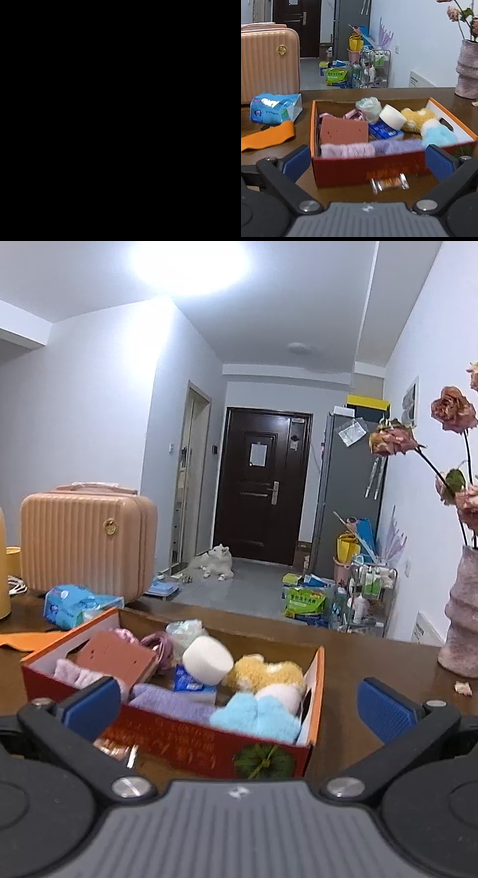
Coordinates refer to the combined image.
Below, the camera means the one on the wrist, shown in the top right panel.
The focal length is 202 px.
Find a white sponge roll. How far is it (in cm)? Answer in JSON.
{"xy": [393, 117], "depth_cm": 45.6}
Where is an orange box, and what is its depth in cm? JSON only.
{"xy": [370, 167], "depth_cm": 32.2}
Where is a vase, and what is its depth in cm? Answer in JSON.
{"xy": [471, 69], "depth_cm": 73.6}
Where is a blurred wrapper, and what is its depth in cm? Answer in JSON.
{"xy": [389, 182], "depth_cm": 33.4}
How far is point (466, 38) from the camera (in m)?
1.072
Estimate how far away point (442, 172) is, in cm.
11.3
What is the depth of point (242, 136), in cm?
43.2
